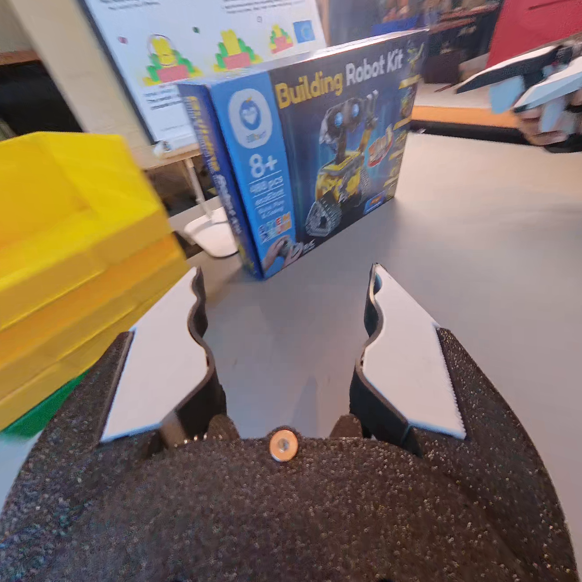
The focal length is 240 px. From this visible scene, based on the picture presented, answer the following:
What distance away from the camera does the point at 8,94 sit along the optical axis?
40.97 inches

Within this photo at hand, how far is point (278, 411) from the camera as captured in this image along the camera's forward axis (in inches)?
9.11

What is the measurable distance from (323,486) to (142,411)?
0.047 m

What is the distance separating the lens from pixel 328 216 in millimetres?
365

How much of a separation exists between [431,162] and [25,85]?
165.7 cm

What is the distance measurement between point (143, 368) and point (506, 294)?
36.4cm

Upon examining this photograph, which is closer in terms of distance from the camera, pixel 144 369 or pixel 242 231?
pixel 144 369

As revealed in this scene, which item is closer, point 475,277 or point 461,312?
point 461,312

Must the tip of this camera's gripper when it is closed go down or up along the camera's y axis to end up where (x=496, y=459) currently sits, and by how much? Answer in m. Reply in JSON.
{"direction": "down", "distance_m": 0.052}

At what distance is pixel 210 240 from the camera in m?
0.447

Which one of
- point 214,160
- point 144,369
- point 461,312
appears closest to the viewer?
point 144,369

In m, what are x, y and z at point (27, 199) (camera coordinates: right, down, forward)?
(-0.365, -0.127, 0.338)

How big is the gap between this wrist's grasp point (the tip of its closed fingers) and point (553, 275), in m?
0.345

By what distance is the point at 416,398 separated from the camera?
2.59 inches

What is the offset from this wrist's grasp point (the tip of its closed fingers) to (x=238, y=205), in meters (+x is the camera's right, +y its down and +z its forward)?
(-0.059, -0.080, 0.119)

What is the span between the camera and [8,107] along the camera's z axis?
1110 mm

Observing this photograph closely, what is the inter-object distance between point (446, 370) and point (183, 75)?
420 millimetres

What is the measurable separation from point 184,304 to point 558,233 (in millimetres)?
490

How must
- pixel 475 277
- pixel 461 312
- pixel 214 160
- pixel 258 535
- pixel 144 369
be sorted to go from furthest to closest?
pixel 475 277, pixel 461 312, pixel 214 160, pixel 144 369, pixel 258 535

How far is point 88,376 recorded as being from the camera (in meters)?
0.071

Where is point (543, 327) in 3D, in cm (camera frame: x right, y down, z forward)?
(26.0, 3.8, 25.1)

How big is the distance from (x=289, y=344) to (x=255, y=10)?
1.431 ft

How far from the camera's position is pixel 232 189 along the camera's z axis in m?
0.258

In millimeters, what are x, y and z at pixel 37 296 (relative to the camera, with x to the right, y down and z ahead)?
(-180, 4, 174)

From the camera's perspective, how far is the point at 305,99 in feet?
0.814

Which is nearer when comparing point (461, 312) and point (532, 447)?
point (532, 447)

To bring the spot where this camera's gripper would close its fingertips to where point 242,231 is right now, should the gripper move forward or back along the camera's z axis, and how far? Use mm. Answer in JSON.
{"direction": "forward", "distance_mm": 146}
